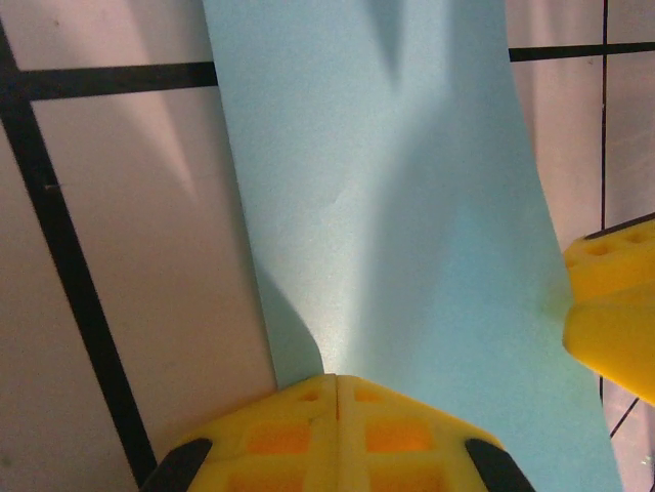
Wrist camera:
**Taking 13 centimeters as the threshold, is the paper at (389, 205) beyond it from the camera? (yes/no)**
no

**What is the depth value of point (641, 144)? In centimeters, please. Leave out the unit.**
20.1

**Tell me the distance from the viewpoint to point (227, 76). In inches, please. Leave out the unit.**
2.8

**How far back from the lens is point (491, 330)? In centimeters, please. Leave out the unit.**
13.3

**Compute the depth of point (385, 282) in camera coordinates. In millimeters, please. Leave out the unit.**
102

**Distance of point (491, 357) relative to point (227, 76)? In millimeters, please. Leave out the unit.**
118

